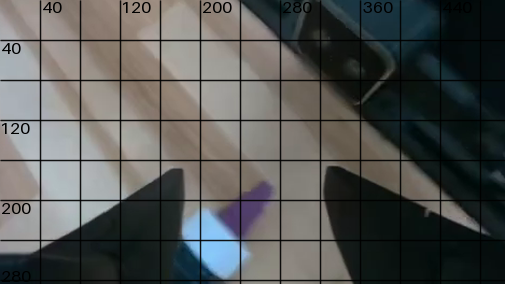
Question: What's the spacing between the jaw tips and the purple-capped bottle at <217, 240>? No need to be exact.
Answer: ~4 cm

